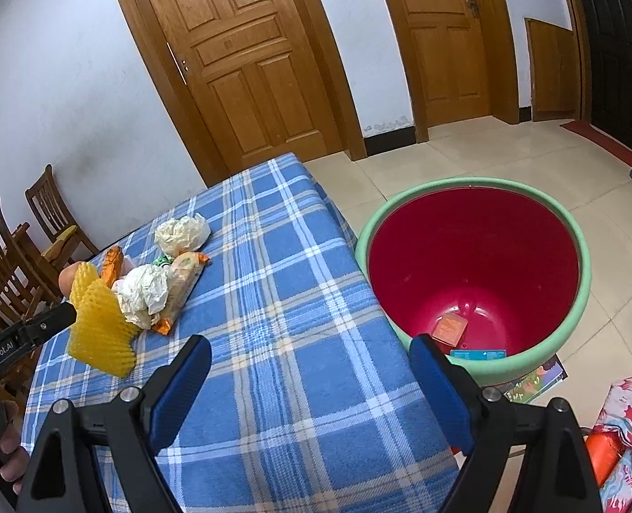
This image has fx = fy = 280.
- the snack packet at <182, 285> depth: 25.5 centimetres.
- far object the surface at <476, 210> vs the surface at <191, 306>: The surface at <476, 210>.
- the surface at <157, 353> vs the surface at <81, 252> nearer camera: The surface at <157, 353>.
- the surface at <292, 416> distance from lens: 15.2 centimetres.
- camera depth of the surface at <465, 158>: 134.8 centimetres.
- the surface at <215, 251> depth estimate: 30.9 centimetres.
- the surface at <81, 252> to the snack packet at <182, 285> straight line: 211.9 centimetres.
